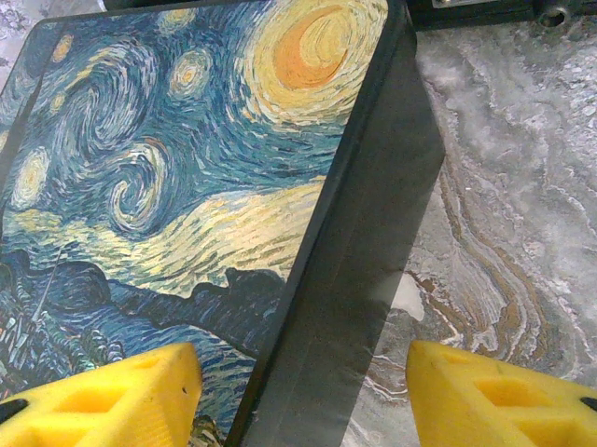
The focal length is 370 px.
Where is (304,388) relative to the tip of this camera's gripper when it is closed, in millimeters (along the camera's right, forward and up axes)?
(0, 6, -10)

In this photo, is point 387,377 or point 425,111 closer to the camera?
point 425,111

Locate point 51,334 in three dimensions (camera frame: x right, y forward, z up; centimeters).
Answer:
(-8.4, 12.2, -3.8)

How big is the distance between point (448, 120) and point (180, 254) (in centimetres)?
13.1

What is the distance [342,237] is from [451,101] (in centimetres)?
11.1

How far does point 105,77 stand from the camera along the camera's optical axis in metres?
0.147

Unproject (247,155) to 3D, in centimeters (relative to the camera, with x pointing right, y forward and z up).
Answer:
(-1.4, 9.9, 1.8)

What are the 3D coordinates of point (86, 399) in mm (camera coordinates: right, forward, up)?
(-42, 70, -34)

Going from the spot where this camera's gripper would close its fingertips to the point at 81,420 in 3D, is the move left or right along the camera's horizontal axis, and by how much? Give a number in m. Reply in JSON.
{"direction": "left", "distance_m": 0.037}

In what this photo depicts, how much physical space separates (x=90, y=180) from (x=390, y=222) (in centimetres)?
10.9

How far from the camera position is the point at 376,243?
116mm

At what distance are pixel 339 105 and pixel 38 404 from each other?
0.086 metres

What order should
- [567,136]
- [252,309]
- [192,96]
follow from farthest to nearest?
1. [567,136]
2. [192,96]
3. [252,309]

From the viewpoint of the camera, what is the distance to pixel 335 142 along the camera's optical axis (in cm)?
8.7

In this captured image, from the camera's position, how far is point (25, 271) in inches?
5.58

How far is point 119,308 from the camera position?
0.354 ft

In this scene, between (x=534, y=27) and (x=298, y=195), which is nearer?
(x=298, y=195)

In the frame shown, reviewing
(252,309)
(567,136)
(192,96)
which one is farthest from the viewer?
(567,136)

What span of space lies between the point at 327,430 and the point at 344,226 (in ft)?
0.274

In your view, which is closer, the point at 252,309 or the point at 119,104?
the point at 252,309

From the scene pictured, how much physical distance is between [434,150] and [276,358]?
4.04 inches

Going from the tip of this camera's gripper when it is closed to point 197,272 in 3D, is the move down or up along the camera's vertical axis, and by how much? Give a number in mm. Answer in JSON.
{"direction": "up", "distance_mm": 23}

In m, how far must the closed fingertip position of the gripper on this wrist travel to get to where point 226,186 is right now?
0.051

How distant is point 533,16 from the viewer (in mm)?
156

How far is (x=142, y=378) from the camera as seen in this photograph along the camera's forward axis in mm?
72

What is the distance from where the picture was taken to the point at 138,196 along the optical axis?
0.117 metres

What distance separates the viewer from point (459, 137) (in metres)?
0.160
